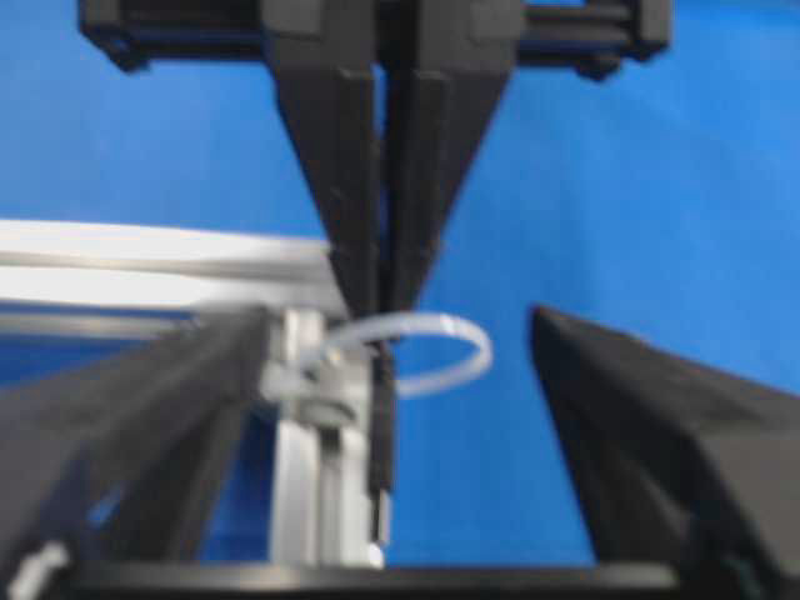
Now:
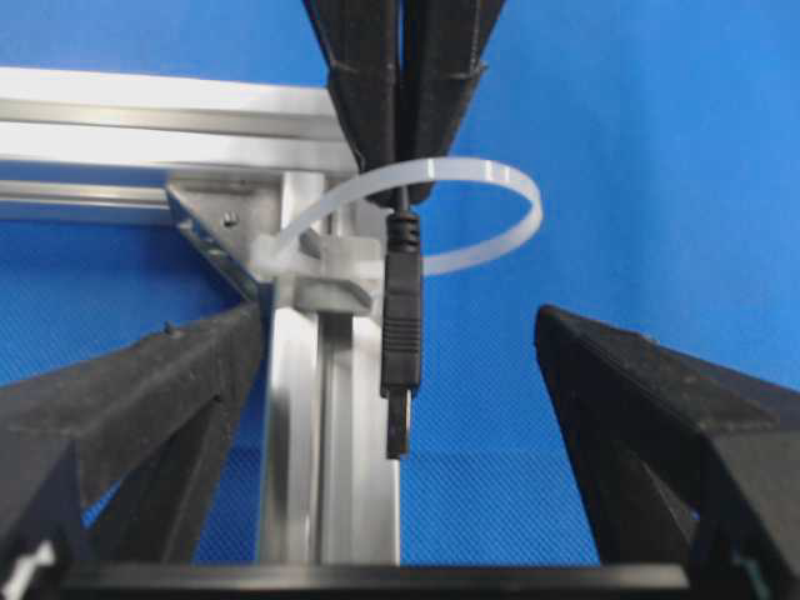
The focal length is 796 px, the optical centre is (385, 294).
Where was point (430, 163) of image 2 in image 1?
[404, 318]
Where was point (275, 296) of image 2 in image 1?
[280, 412]
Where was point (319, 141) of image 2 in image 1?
[318, 284]
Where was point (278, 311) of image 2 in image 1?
[283, 423]
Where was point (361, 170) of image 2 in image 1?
[352, 317]
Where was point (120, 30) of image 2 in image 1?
[146, 183]
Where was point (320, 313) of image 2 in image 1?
[318, 426]
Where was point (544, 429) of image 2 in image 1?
[499, 518]
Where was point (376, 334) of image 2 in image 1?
[362, 443]
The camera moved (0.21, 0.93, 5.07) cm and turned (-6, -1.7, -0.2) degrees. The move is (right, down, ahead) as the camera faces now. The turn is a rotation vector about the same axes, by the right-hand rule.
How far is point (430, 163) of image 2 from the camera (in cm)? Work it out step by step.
Same point in image 1: (404, 318)
Lens distortion: small
With the camera's turn undone = (404, 318) rotated by (6, 1.7, 0.2) degrees = (428, 235)
Parallax in y = 235 - 163 = 72 px
Pixels from centre = 235 - 294 = -59 px
Depth = (focal length * move down - pixels from centre * move ahead) / parallax = (796 * 0.93 - (-59) * 5.07) / 72 = (740.28 - (-299.13)) / 72 = 1039.41 / 72 = 14.4 cm
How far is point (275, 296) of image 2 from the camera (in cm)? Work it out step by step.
Same point in image 1: (280, 412)
Lens distortion: small
With the camera's turn undone = (280, 412) rotated by (6, 1.7, 0.2) degrees = (305, 327)
Parallax in y = 327 - 296 = 31 px
Pixels from centre = 327 - 294 = 33 px
Depth = (focal length * move down - pixels from centre * move ahead) / parallax = (796 * 0.93 - 33 * 5.07) / 31 = (740.28 - 167.31) / 31 = 572.97 / 31 = 18.5 cm
